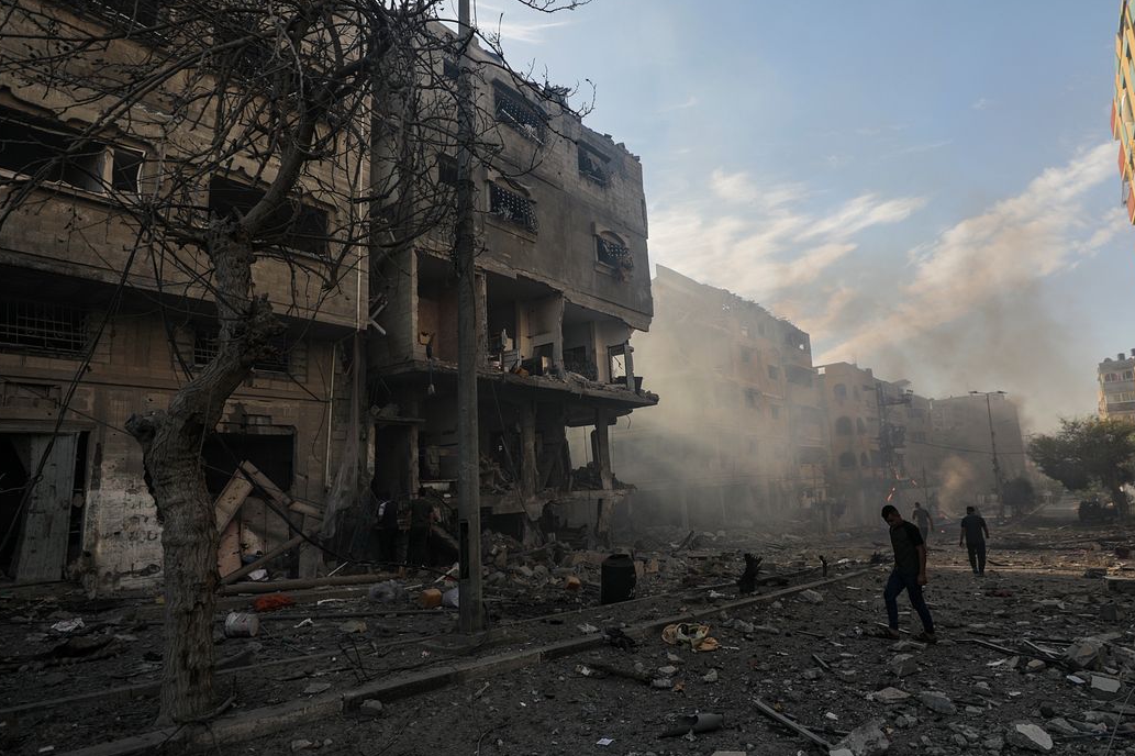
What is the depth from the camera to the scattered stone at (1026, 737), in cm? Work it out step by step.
Opposite edges: (1007, 731), (1053, 742)
True size parallel to the image plane ≈ 33.5 cm
Size in the image = √((1053 - 1007)² + (742 - 731)²) = 47 px
Focal length ≈ 630 px
Distance = focal length · true size / size in the image = 630 · 33.5 / 47 = 449.0 cm
